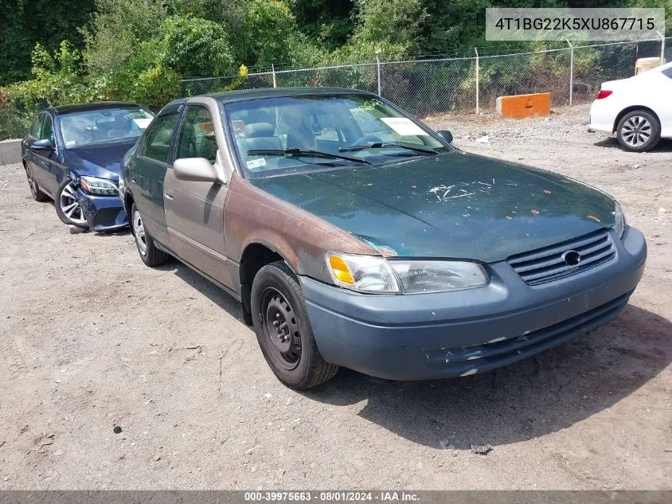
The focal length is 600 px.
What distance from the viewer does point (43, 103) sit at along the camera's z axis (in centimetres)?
1603

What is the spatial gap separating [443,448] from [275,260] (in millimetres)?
1424

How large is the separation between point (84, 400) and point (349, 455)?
1.78 m

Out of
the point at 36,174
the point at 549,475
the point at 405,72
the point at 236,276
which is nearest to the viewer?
the point at 549,475

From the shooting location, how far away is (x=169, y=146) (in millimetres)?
4882

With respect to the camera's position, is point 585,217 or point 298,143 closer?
point 585,217

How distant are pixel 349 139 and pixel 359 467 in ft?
7.58

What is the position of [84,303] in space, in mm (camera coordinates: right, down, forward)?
(-2215, 456, 5311)

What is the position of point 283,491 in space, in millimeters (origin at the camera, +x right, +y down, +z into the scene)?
(-239, 1098, 2760)

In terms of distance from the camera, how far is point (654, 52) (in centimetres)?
2030

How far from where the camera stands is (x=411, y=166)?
394cm

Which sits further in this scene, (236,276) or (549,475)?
(236,276)

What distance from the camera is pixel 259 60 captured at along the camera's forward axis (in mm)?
19014

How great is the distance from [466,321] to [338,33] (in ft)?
73.8

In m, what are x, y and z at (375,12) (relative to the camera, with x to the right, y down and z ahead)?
(1.32, -8.01, 20.13)

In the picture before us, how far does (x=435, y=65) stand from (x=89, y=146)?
13.2m

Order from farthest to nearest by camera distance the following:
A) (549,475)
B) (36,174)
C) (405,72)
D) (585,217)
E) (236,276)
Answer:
1. (405,72)
2. (36,174)
3. (236,276)
4. (585,217)
5. (549,475)

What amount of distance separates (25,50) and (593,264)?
75.4 feet

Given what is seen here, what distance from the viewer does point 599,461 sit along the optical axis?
2757 millimetres

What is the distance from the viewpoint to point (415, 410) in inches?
130

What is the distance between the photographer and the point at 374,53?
19.3 meters

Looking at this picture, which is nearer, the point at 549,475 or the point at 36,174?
the point at 549,475

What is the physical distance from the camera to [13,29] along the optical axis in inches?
828
